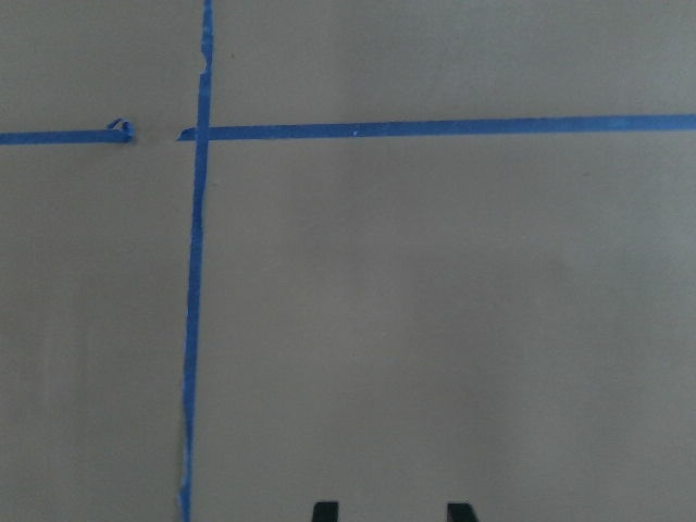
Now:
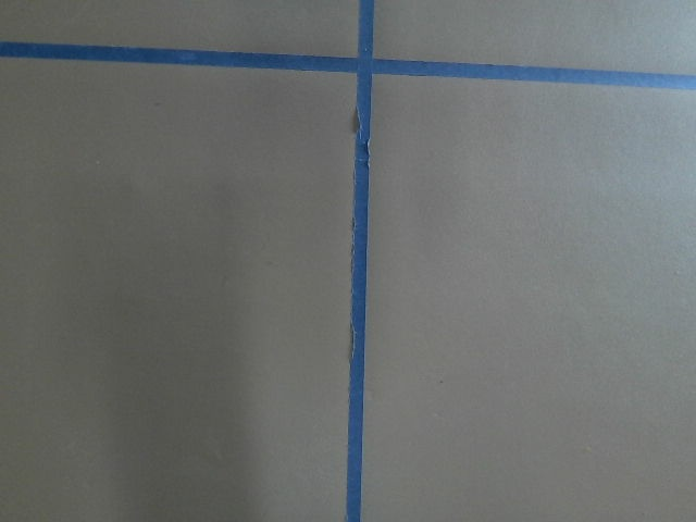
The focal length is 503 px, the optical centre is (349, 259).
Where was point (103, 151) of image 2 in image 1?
[527, 226]
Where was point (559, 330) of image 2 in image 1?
out of view
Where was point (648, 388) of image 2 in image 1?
out of view
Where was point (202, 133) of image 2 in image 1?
[637, 203]
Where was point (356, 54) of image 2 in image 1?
out of view
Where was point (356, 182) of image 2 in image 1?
out of view
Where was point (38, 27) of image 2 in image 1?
[459, 104]
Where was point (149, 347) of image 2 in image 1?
[578, 440]
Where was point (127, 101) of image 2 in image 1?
[552, 173]
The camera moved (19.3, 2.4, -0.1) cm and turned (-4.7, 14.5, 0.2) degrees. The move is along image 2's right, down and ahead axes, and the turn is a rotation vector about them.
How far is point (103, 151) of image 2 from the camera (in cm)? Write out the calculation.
Same point in image 1: (527, 226)
Lens distortion: small
Corrected for the turn = (527, 226) rotated by (4.7, -14.5, -0.2) degrees = (394, 187)
Parallax in x = 394 - 103 = 291 px
Pixels from centre = 394 - 349 = 45 px
Depth = (focal length * move right - pixels from centre * move ahead) / parallax = (503 * 19.3 - 45 * (-0.1)) / 291 = (9707.9 - (-4.5)) / 291 = 9712.4 / 291 = 33.4 cm
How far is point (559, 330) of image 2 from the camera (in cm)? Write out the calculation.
Same point in image 1: out of view, so can't triangulate
Depth ~ 36.0 cm
